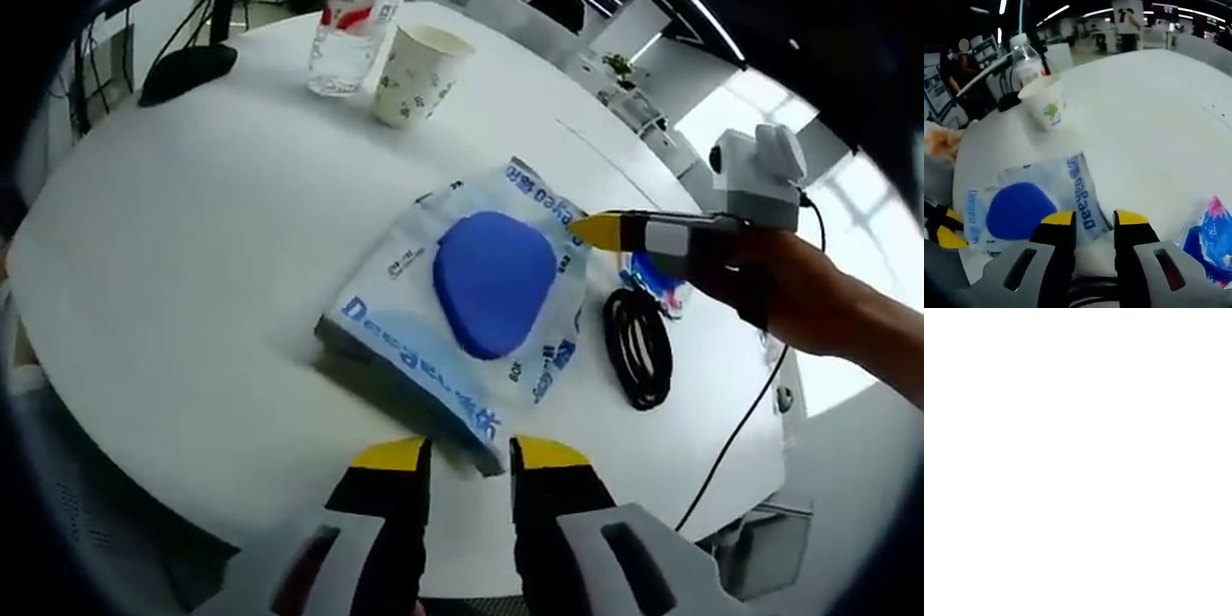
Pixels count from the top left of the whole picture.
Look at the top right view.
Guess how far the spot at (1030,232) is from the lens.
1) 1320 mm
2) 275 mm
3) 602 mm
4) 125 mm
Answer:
4
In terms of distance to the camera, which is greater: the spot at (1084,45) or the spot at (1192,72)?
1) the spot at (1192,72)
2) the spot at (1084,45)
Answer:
2
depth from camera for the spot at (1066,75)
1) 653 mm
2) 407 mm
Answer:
2
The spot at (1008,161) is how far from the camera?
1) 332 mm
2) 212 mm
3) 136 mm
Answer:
2
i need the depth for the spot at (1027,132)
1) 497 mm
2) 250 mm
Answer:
2
